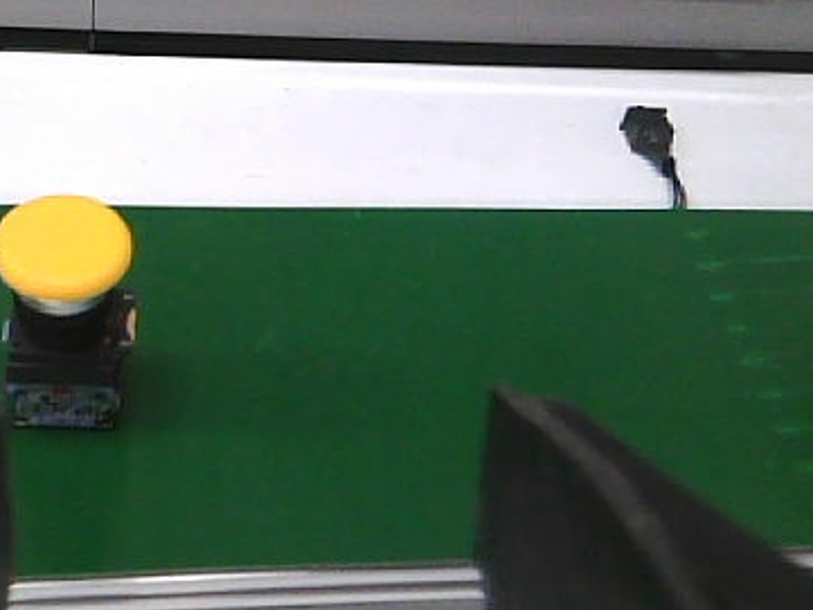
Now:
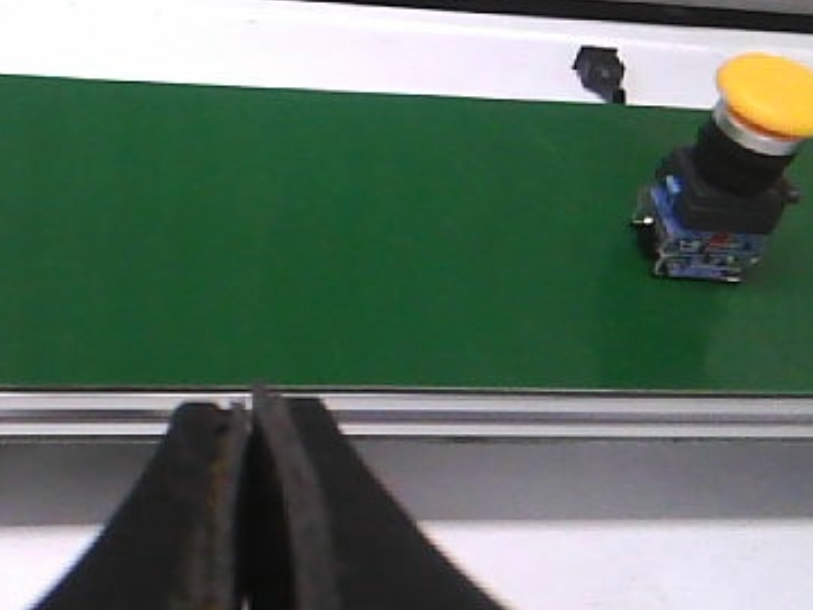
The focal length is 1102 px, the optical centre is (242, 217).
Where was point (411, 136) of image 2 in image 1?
[455, 256]
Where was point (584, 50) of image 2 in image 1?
[632, 111]
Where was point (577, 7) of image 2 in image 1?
[625, 58]
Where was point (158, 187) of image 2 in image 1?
[196, 333]
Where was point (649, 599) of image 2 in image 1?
out of view
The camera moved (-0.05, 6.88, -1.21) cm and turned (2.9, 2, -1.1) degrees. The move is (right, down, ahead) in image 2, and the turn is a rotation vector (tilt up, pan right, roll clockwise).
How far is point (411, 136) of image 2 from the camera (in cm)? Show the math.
Same point in image 1: (455, 256)
Lens distortion: small
Without the rotation = (455, 256) rotated by (-2.9, -2, 1.1) degrees = (415, 315)
Parallax in y = 315 - 136 = 179 px
Pixels from centre = 315 - 217 = 98 px
Depth = (focal length × move down - pixels from centre × move ahead) / parallax = (1102 × 6.88 - 98 × (-1.21)) / 179 = (7581.76 - (-118.58)) / 179 = 7700.34 / 179 = 43.0 cm
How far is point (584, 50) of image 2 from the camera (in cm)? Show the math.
Same point in image 1: (632, 111)
Lens distortion: small
Without the rotation = (632, 111) rotated by (-2.9, -2, 1.1) degrees = (589, 175)
Parallax in y = 175 - 50 = 125 px
Pixels from centre = 175 - 217 = -42 px
Depth = (focal length × move down - pixels from centre × move ahead) / parallax = (1102 × 6.88 - (-42) × (-1.21)) / 125 = (7581.76 - 50.82) / 125 = 7530.94 / 125 = 60.2 cm
